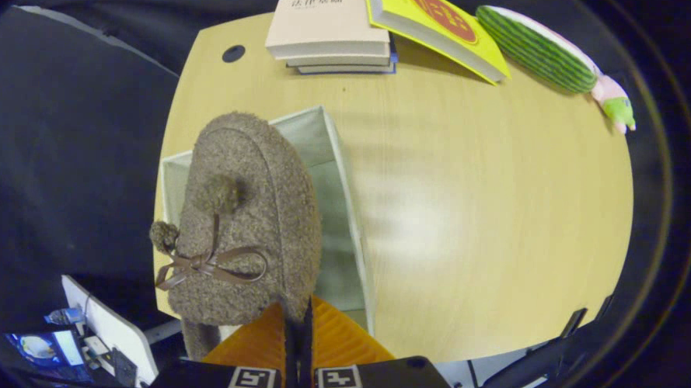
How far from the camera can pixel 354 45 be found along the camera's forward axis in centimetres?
29.1

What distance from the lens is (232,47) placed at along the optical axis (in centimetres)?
44.0

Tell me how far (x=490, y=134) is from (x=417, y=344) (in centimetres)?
40.4

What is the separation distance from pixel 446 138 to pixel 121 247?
3.554 ft

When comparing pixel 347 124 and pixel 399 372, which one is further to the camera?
pixel 347 124

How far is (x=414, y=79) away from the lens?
38.9 centimetres

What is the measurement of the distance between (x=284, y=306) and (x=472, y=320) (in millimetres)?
367

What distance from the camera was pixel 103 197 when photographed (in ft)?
1.833

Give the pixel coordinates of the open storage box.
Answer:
[341, 188]

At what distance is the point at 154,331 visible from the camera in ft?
2.162

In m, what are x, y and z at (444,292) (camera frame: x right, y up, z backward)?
(0.158, -0.166, -0.343)

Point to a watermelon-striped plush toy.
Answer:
(549, 53)

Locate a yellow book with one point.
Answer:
(436, 22)

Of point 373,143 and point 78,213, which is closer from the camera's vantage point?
point 373,143

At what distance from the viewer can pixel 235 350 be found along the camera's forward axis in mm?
78

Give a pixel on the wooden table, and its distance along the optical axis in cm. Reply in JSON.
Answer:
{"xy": [490, 224], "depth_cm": 34.9}

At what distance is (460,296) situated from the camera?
13.35 inches

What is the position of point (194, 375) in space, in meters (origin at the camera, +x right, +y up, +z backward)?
(-0.045, -0.069, -0.051)

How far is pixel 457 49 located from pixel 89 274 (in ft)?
4.115

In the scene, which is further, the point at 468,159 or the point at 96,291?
the point at 96,291

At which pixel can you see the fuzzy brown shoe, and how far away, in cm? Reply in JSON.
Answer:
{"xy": [246, 224], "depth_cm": 12.5}

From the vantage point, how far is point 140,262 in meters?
0.757
